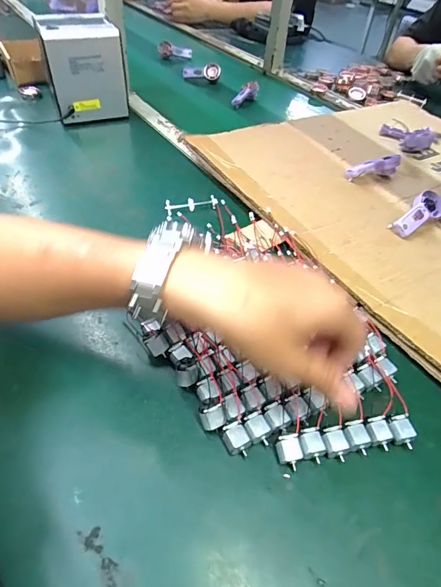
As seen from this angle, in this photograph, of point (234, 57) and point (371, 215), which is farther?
point (234, 57)

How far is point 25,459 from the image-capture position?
1.001ft

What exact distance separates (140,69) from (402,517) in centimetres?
112.3

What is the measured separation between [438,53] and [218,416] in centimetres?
117.9

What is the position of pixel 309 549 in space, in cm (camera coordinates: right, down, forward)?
(6.3, 18.1, 27.1)

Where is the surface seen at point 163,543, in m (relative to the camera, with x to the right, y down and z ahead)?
(-0.040, 0.177, 0.271)

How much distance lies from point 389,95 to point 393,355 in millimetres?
846

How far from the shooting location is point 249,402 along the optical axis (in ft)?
1.087

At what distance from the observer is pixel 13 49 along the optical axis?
2.823 feet

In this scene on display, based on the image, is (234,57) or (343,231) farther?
(234,57)

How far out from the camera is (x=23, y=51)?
85.1cm

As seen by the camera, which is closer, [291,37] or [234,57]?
[234,57]

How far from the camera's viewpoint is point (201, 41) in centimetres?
124.0

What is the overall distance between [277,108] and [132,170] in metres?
0.382

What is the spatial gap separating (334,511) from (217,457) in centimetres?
9.6

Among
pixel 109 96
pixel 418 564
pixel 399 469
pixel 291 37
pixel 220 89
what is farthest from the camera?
pixel 291 37

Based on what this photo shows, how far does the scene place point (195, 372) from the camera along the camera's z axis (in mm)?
345

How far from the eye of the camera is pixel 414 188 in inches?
24.44

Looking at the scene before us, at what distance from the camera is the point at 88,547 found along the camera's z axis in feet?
0.872

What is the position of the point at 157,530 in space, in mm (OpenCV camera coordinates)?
(-45, 171, 277)

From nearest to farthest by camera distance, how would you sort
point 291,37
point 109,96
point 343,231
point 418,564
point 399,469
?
point 418,564 < point 399,469 < point 343,231 < point 109,96 < point 291,37

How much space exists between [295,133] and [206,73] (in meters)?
0.430

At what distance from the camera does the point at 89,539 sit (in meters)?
0.269
